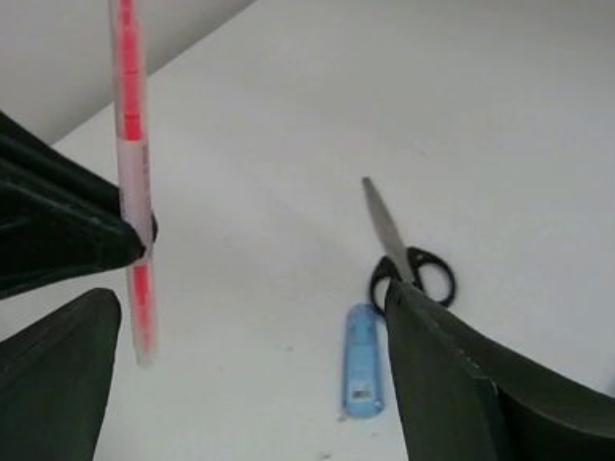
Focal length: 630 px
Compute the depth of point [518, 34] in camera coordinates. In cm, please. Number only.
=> 63.3
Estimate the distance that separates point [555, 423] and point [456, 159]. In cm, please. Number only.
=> 49.4
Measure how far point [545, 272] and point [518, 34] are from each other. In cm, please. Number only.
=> 29.3
